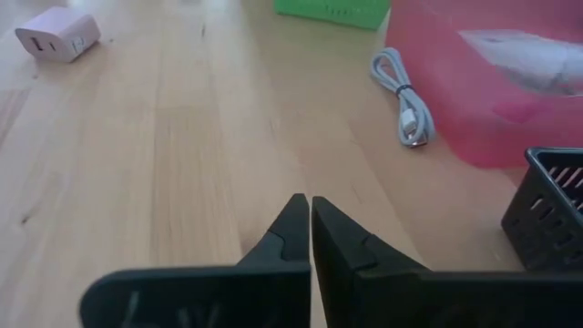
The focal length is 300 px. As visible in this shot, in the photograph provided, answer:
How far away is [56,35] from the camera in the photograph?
23.8cm

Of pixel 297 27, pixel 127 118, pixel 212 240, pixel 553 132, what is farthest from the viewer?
pixel 297 27

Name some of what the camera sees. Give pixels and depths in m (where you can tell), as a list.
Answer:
- pink cube (58, 34): 0.239 m
- black mesh basket (551, 205)
- pale cable (406, 100)

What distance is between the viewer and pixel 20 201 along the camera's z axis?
6.46 inches

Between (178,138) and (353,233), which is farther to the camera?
(178,138)

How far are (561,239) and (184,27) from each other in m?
0.346

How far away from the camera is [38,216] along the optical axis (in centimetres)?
15.9

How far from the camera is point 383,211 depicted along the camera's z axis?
0.177 meters

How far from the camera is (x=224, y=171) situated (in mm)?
188

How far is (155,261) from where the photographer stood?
0.484ft

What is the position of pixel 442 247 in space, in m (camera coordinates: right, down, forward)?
(0.084, 0.046, 0.164)

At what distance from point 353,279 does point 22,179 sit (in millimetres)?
206

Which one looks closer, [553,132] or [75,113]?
[553,132]

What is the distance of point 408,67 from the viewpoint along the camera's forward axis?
0.259 metres

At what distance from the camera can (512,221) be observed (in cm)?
16.3

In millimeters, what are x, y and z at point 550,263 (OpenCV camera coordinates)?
(123, 47, 139)

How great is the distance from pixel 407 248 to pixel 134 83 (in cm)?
23.8

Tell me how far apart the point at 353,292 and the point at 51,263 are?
0.507ft
